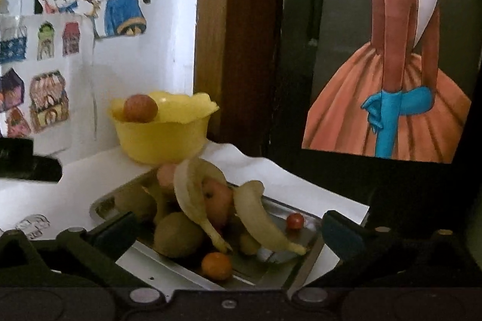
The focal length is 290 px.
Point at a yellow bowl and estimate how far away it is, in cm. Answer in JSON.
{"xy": [176, 136], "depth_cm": 47.4}
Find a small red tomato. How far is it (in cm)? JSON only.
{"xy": [295, 221], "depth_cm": 38.3}
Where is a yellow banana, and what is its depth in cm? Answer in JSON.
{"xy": [252, 214], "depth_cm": 33.0}
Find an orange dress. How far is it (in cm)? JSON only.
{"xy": [386, 64], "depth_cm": 71.3}
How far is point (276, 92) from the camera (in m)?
0.789
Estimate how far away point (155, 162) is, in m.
0.500
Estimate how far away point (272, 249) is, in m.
0.314
